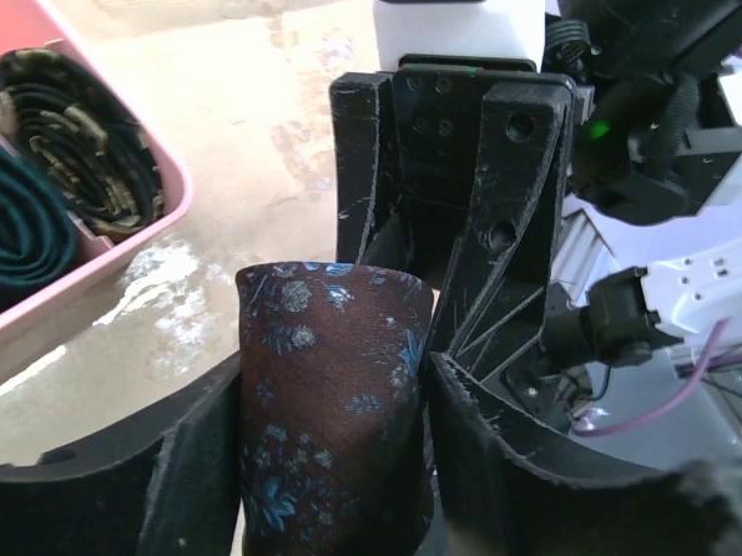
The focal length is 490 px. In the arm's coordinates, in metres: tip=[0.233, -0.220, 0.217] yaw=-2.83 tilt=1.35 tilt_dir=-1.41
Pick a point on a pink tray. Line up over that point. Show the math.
Pink tray: at (8, 14)
Where the gripper would land: (342, 359)
Error right in the picture ≈ -0.145 m
Error up in the picture ≈ 0.224 m
Picture right, in the arm's axes = (cos(yaw), sin(yaw)) = (cos(-2.83), sin(-2.83)) = (-0.952, -0.307)
Picture up, in the arm's axes = (-sin(yaw), cos(yaw)) = (0.307, -0.952)
Move = error right × picture right + error up × picture up = -0.145 × (-0.952, -0.307) + 0.224 × (0.307, -0.952) = (0.207, -0.169) m
New position = tip + move = (0.233, -0.220) + (0.207, -0.169) = (0.440, -0.389) m
Length of the move = √(0.207² + (-0.169)²) = 0.267 m
Lined up to begin with (within 0.02 m)? 0.267 ≥ 0.02, so no
